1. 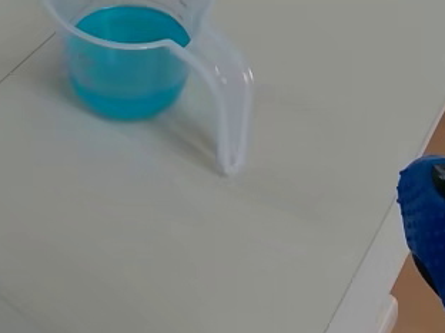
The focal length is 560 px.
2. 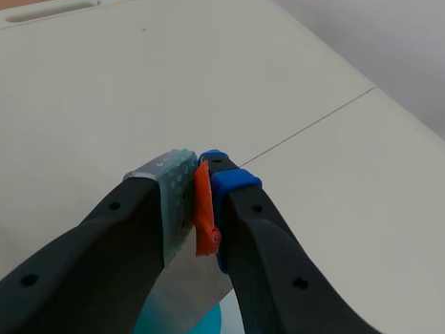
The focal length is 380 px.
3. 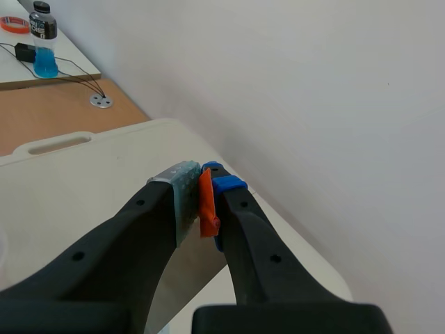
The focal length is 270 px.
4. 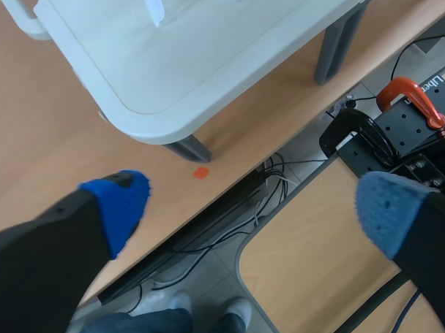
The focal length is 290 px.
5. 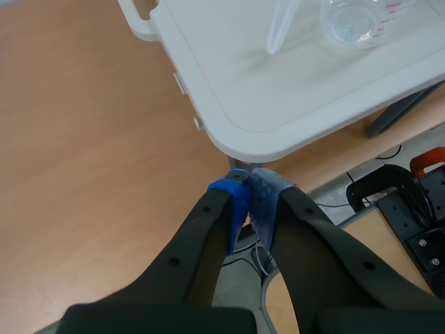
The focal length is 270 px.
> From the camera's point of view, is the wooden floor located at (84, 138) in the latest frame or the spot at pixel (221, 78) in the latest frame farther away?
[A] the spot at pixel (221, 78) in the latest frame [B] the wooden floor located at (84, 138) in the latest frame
[B]
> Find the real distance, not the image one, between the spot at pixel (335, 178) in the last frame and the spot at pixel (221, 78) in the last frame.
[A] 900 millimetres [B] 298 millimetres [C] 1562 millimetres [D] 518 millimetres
[B]
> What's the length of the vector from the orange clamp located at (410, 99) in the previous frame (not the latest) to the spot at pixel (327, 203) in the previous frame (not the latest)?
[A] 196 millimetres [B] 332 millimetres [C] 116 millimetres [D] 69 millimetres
[A]
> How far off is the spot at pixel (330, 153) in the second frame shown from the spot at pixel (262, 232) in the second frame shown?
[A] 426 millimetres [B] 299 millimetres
[B]
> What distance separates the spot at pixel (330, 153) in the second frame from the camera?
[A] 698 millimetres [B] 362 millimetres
[B]
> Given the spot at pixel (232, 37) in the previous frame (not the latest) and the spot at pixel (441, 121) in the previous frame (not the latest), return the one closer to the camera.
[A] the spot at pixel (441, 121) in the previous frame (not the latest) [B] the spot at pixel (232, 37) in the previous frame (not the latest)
[B]
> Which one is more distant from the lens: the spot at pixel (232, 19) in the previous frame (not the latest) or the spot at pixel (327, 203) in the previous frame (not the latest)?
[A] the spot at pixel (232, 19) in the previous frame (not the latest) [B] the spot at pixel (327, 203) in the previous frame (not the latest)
[B]
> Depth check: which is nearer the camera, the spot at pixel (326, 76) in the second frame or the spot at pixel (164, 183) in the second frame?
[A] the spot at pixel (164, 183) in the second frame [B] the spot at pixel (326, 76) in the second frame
[A]
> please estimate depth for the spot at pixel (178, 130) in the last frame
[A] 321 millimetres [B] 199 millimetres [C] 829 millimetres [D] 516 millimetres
[D]
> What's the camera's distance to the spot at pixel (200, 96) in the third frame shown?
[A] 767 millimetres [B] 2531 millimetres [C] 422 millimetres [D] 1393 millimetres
[A]
